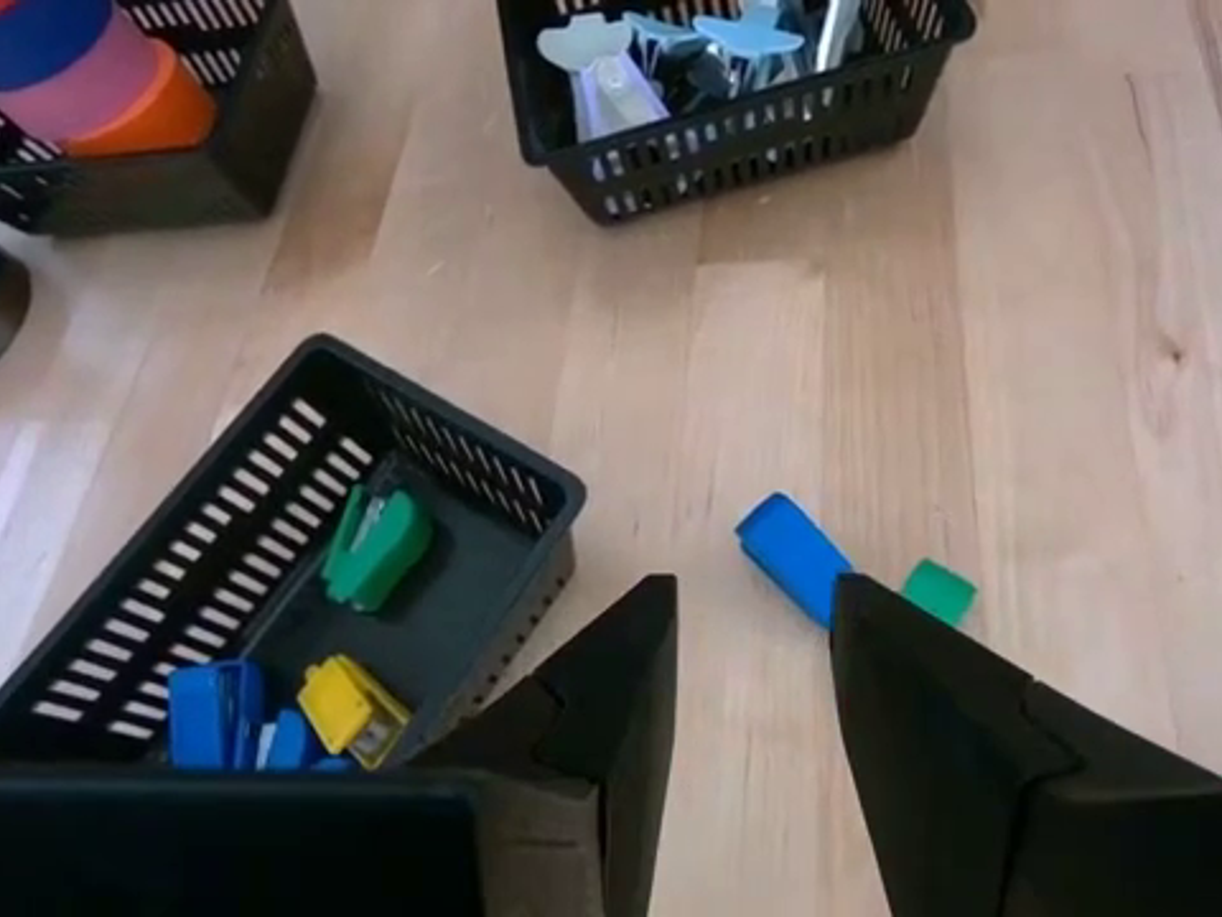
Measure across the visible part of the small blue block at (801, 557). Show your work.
Physical size ≈ 1.9 cm
Edges: (776, 583), (823, 536)
Apparent size = sqrt((823 - 776)^2 + (583 - 536)^2) = 66 px
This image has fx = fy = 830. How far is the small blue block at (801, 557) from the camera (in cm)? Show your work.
Distance = focal length * physical size / apparent size = 830 * 1.9 / 66 = 23.9 cm
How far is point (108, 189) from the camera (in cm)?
34.7
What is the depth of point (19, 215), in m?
0.366
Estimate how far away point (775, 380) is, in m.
0.287
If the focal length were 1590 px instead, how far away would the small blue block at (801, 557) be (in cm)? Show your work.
Distance = focal length * physical size / apparent size = 1590 * 1.9 / 66 = 45.8 cm
